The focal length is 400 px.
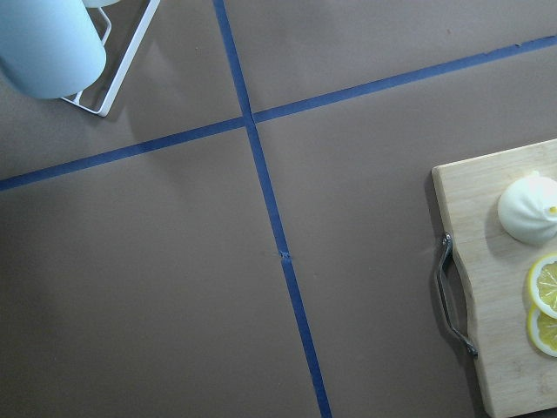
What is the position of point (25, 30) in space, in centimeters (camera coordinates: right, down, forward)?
(-16.1, -11.6, 25.6)

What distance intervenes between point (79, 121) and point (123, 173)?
2.60 inches

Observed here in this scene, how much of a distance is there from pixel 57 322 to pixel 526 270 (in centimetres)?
44.4

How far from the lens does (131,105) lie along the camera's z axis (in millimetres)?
390

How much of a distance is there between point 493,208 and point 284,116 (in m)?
0.211

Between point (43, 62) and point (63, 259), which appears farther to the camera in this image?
point (63, 259)

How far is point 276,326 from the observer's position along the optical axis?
387 millimetres

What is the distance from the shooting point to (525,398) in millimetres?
367

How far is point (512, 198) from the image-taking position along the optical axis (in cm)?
34.8

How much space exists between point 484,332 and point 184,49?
0.386 metres

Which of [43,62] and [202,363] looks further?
[202,363]

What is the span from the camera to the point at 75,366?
38.9 centimetres

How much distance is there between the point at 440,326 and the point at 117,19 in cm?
42.7

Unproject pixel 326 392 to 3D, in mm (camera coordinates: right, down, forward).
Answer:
(46, 173, 387)

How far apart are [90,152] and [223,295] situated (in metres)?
0.188

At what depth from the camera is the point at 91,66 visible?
0.298 m

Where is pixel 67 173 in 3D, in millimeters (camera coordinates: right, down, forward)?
(-204, -36, 390)

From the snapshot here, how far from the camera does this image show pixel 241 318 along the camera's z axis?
38.8 centimetres

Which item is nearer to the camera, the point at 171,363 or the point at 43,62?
the point at 43,62

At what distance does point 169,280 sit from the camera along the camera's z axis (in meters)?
0.389

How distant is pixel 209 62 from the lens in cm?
38.9
